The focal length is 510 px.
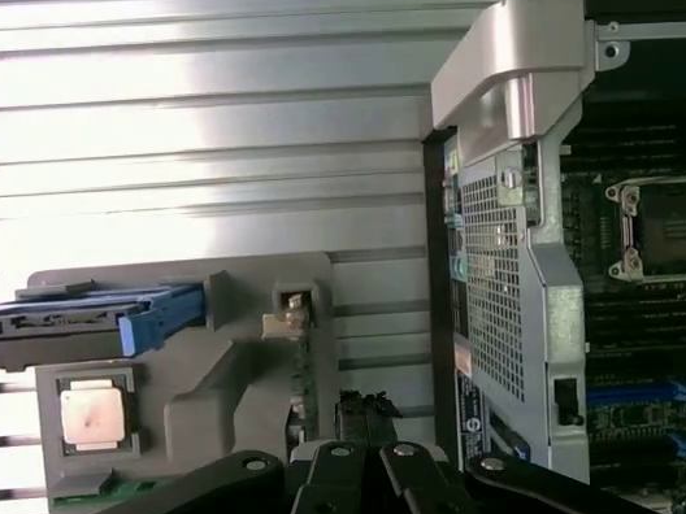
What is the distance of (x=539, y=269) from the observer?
217 millimetres

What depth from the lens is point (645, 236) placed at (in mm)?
363

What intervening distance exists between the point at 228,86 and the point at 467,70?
192 millimetres

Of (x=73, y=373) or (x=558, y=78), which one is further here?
(x=73, y=373)

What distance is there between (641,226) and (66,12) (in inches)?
17.27

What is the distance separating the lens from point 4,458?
371 millimetres

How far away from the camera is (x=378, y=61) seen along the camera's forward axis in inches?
14.53

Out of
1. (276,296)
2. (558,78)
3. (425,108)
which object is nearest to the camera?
(558,78)

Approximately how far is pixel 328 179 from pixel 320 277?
0.234 feet

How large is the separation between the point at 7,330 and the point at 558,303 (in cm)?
23.3

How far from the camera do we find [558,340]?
21.2 centimetres

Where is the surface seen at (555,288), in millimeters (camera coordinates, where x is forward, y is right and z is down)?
(211, 88, 13)

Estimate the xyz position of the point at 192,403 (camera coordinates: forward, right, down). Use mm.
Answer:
(232, -68, 66)

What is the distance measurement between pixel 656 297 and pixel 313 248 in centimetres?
24.9

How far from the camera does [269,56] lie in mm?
367

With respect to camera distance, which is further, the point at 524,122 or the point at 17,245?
the point at 17,245

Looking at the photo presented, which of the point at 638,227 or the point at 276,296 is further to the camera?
the point at 638,227

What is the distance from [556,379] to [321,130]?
0.781ft

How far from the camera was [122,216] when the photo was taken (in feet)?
1.213

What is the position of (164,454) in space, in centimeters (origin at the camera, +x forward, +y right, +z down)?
(36.8, -12.9, 14.4)

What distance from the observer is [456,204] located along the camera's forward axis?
0.334 m

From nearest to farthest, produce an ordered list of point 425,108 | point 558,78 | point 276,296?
point 558,78 → point 276,296 → point 425,108

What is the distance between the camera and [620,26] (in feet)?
0.690
